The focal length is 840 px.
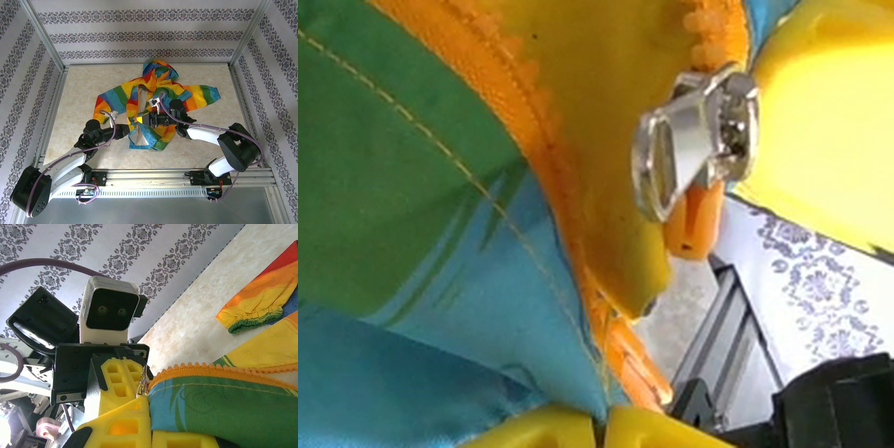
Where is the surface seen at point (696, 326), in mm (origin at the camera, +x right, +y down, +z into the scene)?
(77, 78, 651)

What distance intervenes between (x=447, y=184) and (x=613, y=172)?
0.018m

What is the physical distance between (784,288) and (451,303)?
735 millimetres

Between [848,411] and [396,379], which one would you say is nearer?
[396,379]

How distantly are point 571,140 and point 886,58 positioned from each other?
0.040m

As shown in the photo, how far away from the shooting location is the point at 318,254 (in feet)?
0.279

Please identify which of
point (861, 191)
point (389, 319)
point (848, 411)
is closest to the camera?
point (389, 319)

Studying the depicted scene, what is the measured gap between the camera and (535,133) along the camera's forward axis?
0.299 ft

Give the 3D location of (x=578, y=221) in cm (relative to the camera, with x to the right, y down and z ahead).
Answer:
(-0.2, 0.0, 9.3)

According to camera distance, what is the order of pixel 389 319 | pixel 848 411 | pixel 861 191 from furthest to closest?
pixel 848 411
pixel 861 191
pixel 389 319

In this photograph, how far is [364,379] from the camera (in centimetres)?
9.2

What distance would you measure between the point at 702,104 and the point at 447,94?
0.093 feet

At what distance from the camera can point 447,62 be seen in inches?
3.54

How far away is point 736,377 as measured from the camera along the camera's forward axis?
695 millimetres

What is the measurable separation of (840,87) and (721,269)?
0.676 meters

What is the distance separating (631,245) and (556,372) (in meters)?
0.016

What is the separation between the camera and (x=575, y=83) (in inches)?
3.65

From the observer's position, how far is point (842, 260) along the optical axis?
77.1cm

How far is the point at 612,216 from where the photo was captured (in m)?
0.092

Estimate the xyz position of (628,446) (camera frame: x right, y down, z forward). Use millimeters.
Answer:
(3, 21, 82)

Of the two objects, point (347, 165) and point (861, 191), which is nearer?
point (347, 165)

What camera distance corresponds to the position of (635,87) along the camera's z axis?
90 millimetres

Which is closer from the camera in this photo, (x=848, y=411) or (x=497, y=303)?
(x=497, y=303)
